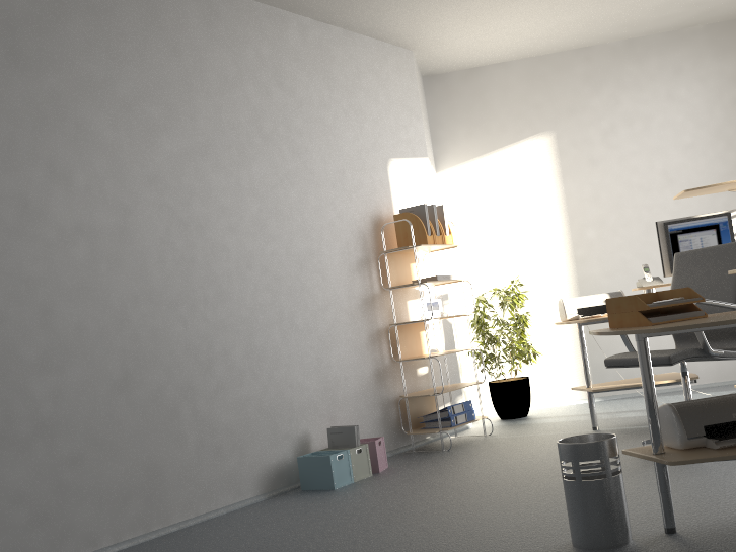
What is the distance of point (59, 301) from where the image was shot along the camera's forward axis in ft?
13.6

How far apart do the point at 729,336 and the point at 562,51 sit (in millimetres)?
3828

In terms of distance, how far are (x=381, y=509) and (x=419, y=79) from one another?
421 cm

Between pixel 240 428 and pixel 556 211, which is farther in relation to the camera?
pixel 556 211

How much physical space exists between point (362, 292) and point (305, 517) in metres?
2.07

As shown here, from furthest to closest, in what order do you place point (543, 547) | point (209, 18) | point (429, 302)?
point (429, 302) > point (209, 18) > point (543, 547)

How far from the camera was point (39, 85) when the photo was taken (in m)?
4.26

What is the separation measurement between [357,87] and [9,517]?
3.82m

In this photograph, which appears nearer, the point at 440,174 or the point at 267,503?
the point at 267,503

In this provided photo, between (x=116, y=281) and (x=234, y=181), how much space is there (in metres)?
1.09

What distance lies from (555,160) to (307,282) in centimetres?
303

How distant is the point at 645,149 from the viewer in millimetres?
7596

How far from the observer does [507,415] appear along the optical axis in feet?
23.3

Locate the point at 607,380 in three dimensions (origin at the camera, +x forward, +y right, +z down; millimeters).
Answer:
(7564, 2021, 881)

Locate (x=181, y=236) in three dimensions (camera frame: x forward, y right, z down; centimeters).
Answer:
(484, -100, -21)

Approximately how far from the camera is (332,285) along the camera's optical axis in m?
5.84

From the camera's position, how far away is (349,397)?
19.0ft

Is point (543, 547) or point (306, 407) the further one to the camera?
point (306, 407)

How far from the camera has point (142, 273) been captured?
4.58 metres

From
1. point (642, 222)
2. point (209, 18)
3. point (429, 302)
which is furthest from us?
point (642, 222)

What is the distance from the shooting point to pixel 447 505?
4138 millimetres

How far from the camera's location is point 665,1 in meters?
6.81

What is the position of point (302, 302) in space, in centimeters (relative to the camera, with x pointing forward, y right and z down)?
(557, -41, 16)
